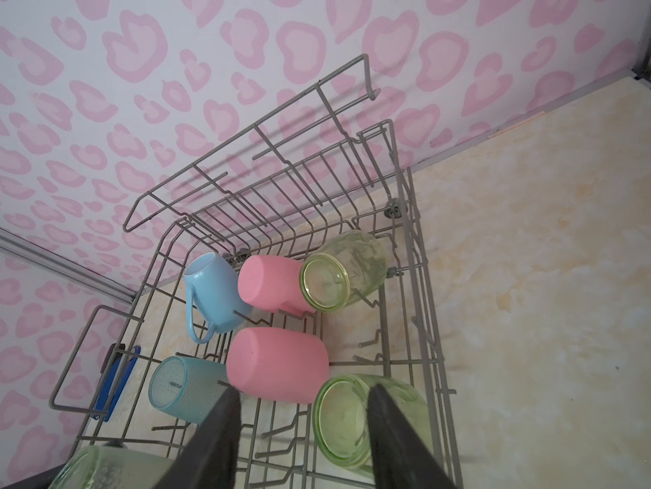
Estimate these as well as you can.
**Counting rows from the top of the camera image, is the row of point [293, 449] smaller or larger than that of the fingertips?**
Larger.

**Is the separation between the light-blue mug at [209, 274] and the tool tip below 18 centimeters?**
No.

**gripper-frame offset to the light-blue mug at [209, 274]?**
Left by 13.2 centimeters / down by 12.9 centimeters / forward by 28.4 centimeters.

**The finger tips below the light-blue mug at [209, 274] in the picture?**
Yes.

